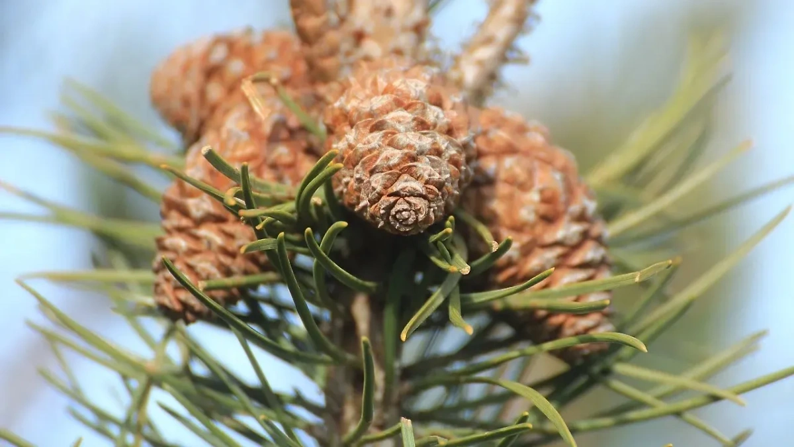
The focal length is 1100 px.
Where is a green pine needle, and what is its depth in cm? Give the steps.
Location: (365, 395)
Opposite edges: (356, 440), (368, 339)
Size in pixels = sqrt((368 - 356)^2 + (440 - 339)^2) = 102 px
Actual size ≈ 1.6 cm
Distance = focal length * actual size / size in pixels = 1100 * 1.6 / 102 = 17.3 cm
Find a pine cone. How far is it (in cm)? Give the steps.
Location: (539, 222)
Opposite edges: (491, 108), (587, 354)
Size in pixels = sqrt((587 - 491)^2 + (354 - 108)^2) = 264 px
Actual size ≈ 4.6 cm
Distance = focal length * actual size / size in pixels = 1100 * 4.6 / 264 = 19.2 cm
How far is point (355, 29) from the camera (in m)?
0.199
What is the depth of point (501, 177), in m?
0.191
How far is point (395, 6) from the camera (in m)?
0.202
